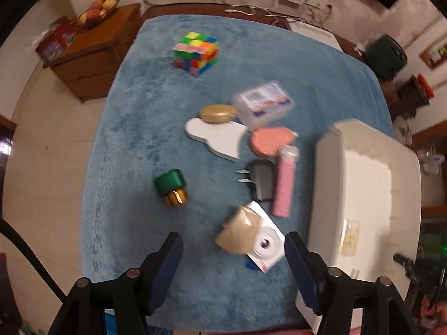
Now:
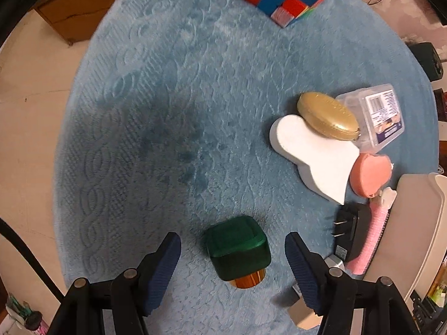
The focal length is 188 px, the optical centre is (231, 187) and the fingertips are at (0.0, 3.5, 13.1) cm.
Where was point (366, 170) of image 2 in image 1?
[260, 138]
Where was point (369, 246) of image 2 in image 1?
[284, 191]
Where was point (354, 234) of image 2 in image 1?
[255, 178]
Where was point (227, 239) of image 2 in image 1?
[163, 175]
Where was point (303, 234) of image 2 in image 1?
[219, 184]
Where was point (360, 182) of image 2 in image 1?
[257, 147]
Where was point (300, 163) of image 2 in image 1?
[204, 141]
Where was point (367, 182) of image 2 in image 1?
[263, 145]
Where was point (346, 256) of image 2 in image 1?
[258, 197]
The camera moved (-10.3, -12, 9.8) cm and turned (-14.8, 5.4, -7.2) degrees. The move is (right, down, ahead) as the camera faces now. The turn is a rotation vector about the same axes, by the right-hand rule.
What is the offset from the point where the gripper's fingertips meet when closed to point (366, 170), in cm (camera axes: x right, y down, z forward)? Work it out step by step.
Same point in image 1: (260, 138)
Lens distortion: too large to triangulate
Depth by eye ≈ 15.0 cm
Right of the camera ≈ 13.3 cm
Down from the camera ≈ -1.7 cm
Offset = (right, down, depth) - fingertips = (13.3, -1.7, 15.0) - (0.0, 3.5, 13.1) = (13.3, -5.2, 1.9) cm
Would the fingertips close on that exact spot? no
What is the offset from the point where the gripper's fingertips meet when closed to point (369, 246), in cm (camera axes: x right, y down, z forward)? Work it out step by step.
Same point in image 1: (284, 191)
Lens distortion: too large to triangulate
Depth by eye ≈ 16.0 cm
Right of the camera ≈ 15.3 cm
Down from the camera ≈ 6.7 cm
Offset = (right, down, depth) - fingertips = (15.3, 6.7, 16.0) - (0.0, 3.5, 13.1) = (15.3, 3.2, 2.9) cm
Would the fingertips close on that exact spot? no
